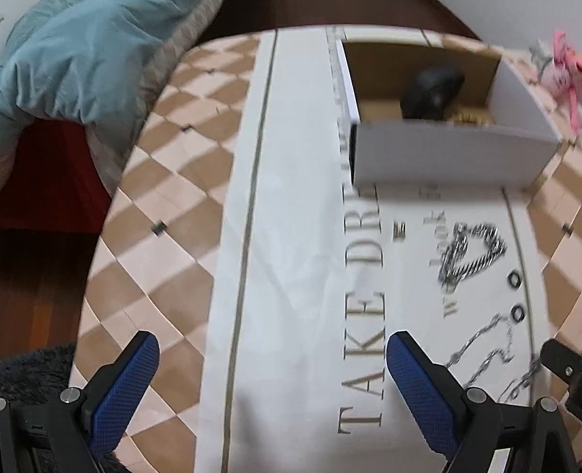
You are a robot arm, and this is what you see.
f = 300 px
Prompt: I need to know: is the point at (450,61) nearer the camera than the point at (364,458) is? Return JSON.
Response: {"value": false}

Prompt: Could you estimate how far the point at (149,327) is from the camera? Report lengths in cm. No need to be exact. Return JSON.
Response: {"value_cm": 20}

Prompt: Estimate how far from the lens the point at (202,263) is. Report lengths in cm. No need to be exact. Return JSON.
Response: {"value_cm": 22}

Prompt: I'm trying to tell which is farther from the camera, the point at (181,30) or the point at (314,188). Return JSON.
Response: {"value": "point at (181,30)"}

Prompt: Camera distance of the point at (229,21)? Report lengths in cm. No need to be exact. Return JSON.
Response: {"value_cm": 137}

